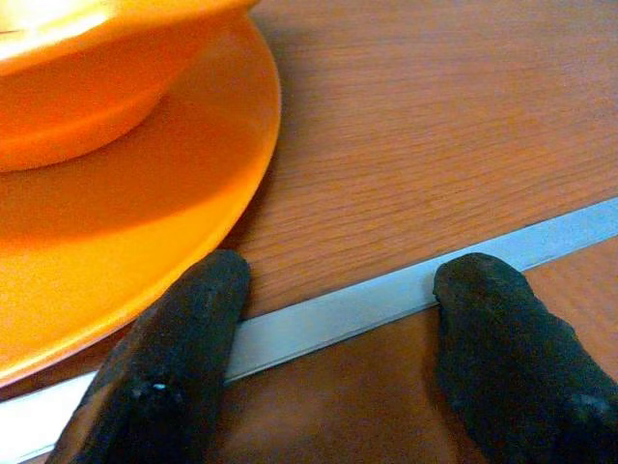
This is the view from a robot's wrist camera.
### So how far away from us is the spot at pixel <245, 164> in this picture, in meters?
About 0.121m

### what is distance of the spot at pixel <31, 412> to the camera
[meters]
About 0.077m

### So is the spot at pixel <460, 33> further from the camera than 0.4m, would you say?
Nope

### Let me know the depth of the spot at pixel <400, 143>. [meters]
About 0.150m

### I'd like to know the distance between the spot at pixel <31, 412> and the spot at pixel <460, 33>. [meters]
About 0.249m

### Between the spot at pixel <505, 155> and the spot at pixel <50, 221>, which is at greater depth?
The spot at pixel <505, 155>

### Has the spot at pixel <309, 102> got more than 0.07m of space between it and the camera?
Yep

